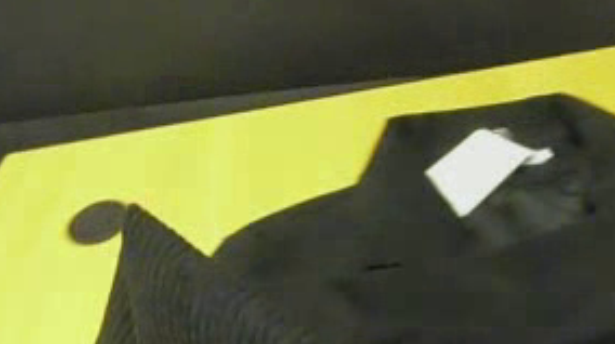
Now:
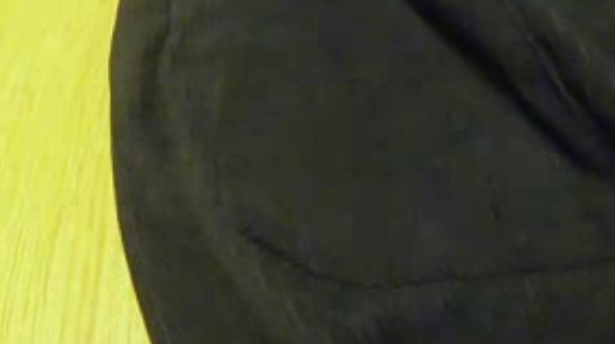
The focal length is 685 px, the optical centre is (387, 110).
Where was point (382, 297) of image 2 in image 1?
out of view
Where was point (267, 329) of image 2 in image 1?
out of view
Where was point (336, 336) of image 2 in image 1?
out of view
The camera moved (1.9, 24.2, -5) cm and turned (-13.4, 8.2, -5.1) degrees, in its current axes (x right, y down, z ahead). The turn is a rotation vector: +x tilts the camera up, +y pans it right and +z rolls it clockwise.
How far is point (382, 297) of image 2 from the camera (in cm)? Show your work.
In image 1: out of view, so can't triangulate
Depth by eye ≈ 14.5 cm
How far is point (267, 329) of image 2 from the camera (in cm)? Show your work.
In image 1: out of view, so can't triangulate
Depth by eye ≈ 14.0 cm
